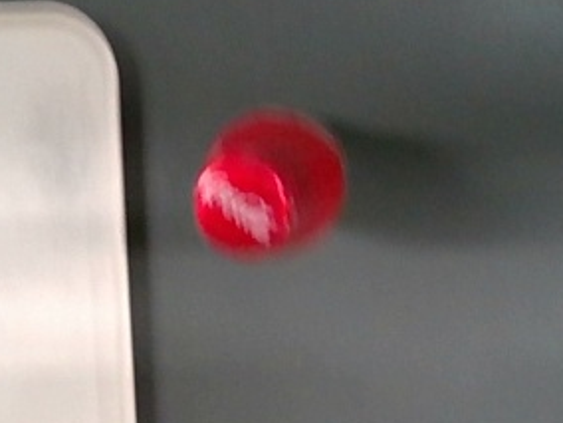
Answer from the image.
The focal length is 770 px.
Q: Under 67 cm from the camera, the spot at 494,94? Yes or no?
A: yes
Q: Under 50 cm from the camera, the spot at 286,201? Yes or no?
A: yes
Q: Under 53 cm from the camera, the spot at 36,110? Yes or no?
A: yes
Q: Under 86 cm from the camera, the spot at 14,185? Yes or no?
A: yes
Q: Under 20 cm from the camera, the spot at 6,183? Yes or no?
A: no
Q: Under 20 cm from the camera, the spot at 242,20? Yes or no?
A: no
